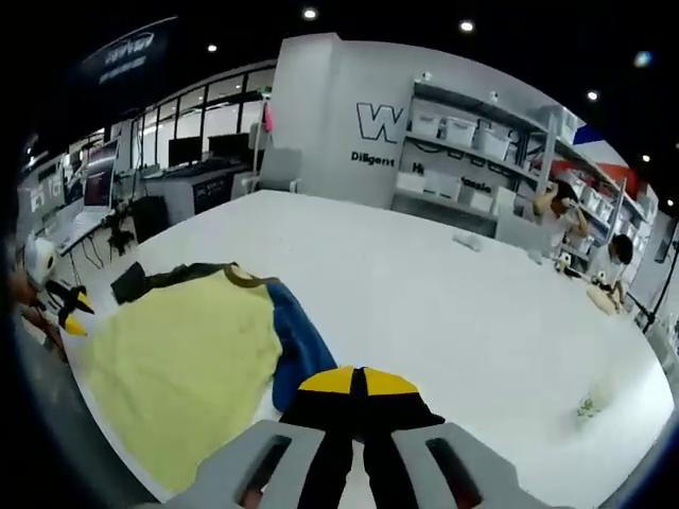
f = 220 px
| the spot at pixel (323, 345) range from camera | 32.3 cm |
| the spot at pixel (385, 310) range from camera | 42.3 cm |
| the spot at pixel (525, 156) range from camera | 190.8 cm |
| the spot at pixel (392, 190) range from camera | 257.4 cm |
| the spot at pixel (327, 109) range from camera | 219.3 cm |
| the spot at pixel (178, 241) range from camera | 54.2 cm |
